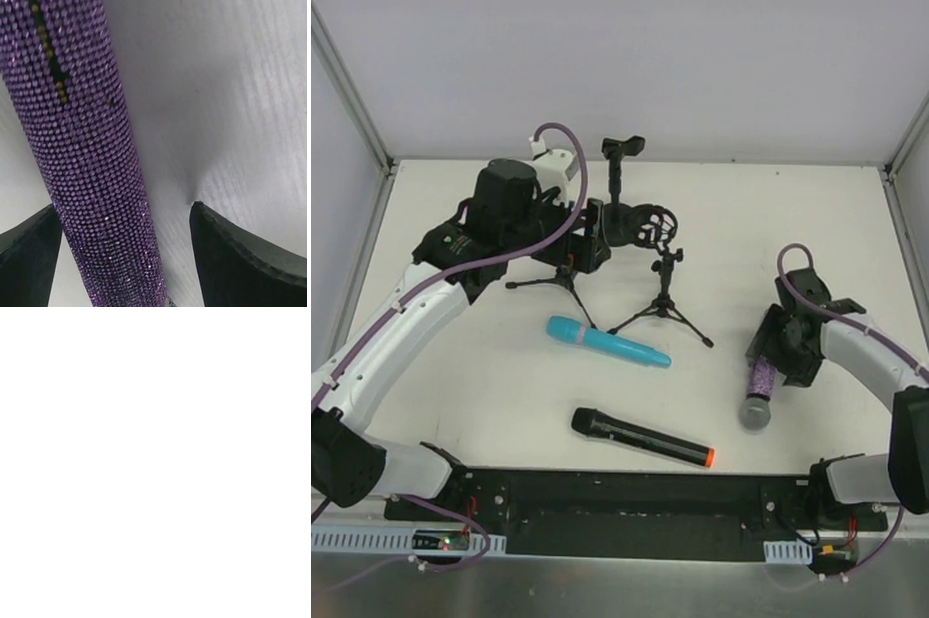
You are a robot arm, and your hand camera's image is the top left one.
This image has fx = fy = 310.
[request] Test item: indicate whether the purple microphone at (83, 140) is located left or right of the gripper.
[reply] left
